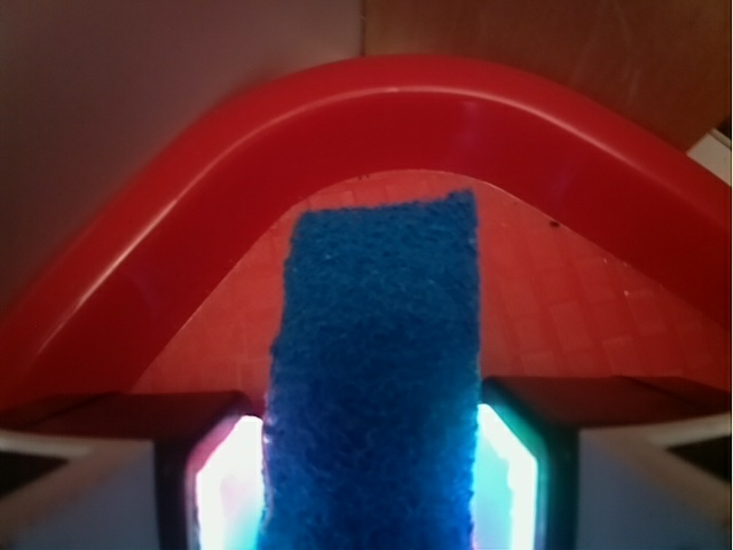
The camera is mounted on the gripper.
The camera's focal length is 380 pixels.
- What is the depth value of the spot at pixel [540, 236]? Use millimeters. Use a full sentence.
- The range from the camera to the spot at pixel [540, 236] is 90 mm.
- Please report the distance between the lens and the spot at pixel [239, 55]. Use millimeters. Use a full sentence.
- Seen from the camera, the spot at pixel [239, 55] lies at a depth of 79 mm.
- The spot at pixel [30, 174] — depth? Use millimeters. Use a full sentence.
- The estimated depth of the spot at pixel [30, 174] from the camera is 60 mm.
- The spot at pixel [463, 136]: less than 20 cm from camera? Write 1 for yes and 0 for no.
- 1
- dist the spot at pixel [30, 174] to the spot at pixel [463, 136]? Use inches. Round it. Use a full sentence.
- The spot at pixel [30, 174] and the spot at pixel [463, 136] are 3 in apart.
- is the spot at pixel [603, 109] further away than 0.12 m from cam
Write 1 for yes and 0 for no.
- 0
